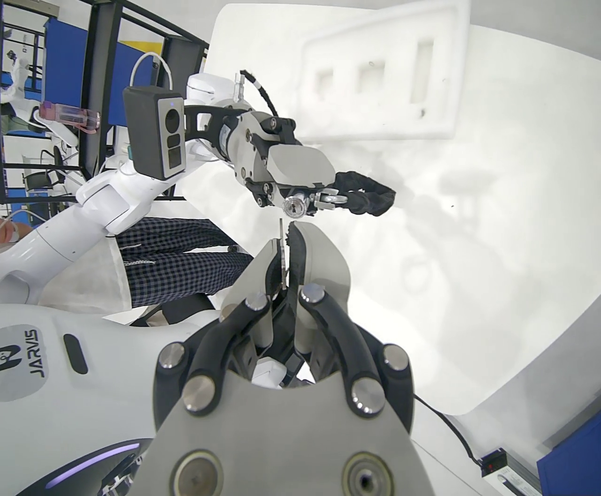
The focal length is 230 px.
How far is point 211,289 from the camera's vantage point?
103.6 centimetres

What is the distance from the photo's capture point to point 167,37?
1009 mm

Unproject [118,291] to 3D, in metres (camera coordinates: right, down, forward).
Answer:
(-0.556, 0.178, 0.701)

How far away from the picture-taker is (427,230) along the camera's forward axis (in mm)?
392

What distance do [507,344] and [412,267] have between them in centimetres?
19.5

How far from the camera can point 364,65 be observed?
0.389 meters

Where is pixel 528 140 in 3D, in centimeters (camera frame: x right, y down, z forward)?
(34.9, -14.0, 29.4)

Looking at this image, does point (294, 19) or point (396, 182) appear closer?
point (396, 182)

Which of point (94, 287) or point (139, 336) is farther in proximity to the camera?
point (94, 287)

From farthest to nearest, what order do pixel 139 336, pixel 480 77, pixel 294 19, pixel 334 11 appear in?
pixel 294 19 → pixel 334 11 → pixel 139 336 → pixel 480 77

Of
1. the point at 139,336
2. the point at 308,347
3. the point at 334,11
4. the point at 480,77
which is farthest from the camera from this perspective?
the point at 334,11

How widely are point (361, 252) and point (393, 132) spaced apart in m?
0.232

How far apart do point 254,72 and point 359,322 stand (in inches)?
26.29

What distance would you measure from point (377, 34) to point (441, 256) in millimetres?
404

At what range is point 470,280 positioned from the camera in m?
0.361

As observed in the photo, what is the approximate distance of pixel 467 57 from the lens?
32.2cm

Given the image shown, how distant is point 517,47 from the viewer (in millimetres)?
282

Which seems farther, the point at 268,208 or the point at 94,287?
the point at 94,287

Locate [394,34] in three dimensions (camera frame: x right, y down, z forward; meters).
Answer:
(0.174, -0.339, 0.352)

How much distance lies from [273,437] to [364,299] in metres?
0.463

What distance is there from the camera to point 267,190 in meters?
0.210

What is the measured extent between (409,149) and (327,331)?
0.419 meters

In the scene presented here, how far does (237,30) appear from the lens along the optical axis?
22.75 inches
